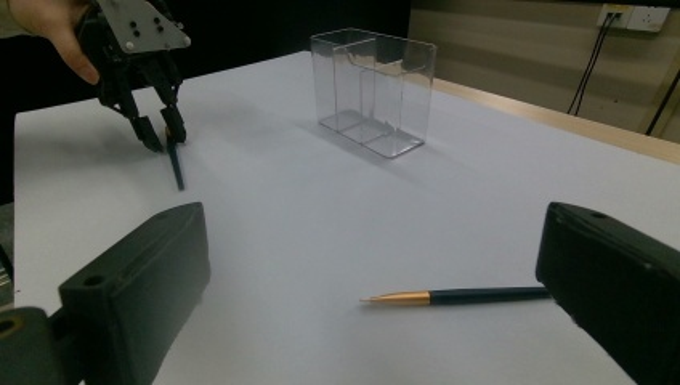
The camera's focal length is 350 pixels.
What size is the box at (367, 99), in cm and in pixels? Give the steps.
Real size ≈ 12.1 cm
Edges: (362, 145), (375, 33)
Apparent size = √((375 - 362)² + (145 - 33)²) = 113 px
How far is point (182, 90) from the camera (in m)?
0.56
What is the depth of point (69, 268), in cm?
24.6
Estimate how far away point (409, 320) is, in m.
0.20
